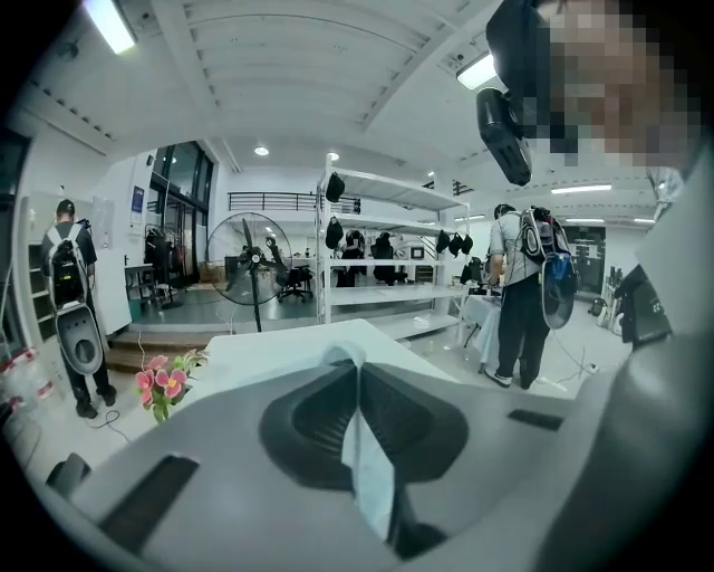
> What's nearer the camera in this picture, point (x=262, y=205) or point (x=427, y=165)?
Point (x=427, y=165)
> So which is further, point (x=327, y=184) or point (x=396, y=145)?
Point (x=396, y=145)
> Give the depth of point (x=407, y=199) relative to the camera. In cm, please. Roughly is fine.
210 centimetres
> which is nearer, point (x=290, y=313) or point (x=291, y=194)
Point (x=290, y=313)
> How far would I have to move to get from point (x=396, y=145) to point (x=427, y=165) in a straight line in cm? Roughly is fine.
66 centimetres
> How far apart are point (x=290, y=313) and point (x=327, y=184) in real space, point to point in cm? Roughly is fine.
171 centimetres
